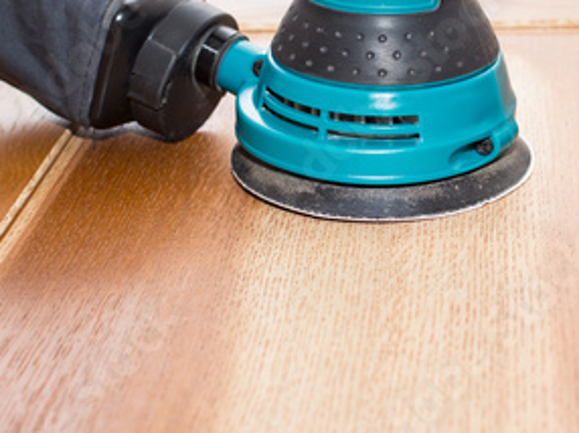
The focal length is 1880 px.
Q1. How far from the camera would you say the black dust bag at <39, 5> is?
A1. around 82.2 cm

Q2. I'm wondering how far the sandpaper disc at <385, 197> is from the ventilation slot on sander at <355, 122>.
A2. around 3.4 cm

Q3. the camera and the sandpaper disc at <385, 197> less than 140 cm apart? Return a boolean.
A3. true

